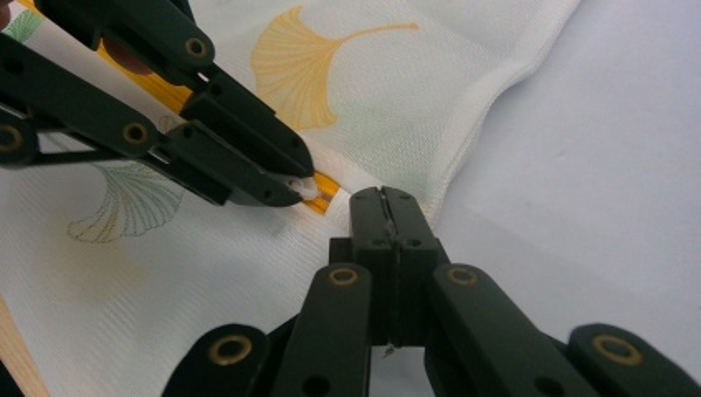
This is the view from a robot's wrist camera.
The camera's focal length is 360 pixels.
- What's the camera's distance to the point at (174, 55)? Tell me briefly.
- The camera sees the point at (174, 55) at a depth of 8.6 cm.
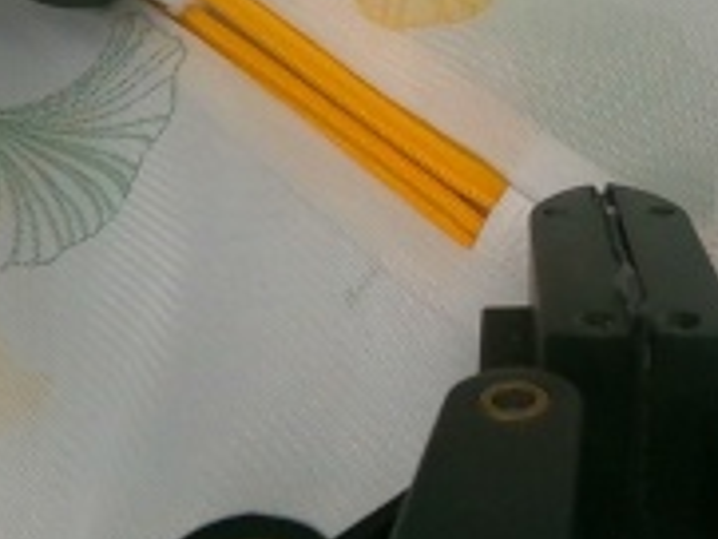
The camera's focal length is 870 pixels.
- What's the camera's distance to the point at (497, 81)? Tell me briefly.
- The camera sees the point at (497, 81) at a depth of 11.9 cm.
